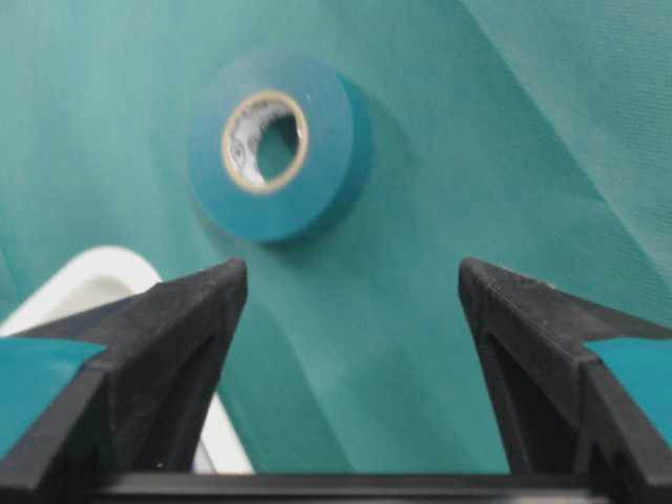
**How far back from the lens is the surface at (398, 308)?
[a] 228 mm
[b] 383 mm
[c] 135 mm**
a

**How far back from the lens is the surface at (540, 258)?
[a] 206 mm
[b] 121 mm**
a

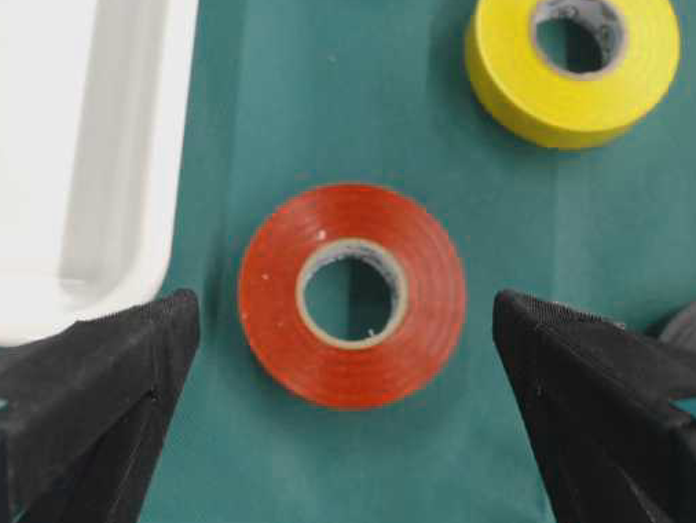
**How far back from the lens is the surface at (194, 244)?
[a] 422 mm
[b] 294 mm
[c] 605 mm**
b

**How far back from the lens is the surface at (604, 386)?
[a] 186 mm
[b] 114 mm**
b

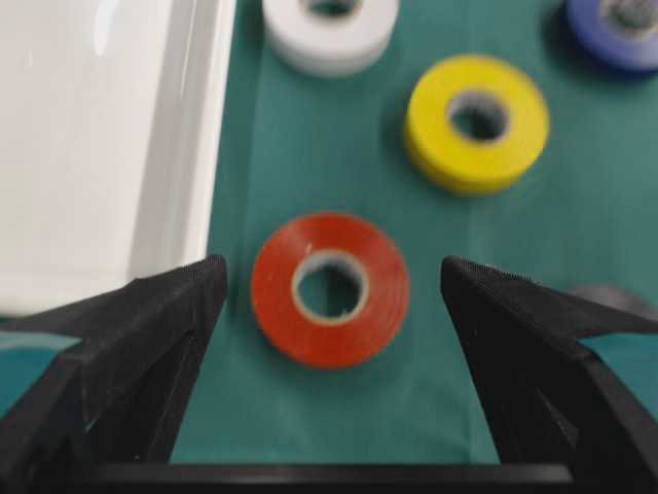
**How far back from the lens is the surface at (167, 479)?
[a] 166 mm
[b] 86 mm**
b

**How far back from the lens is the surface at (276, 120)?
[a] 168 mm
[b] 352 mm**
b

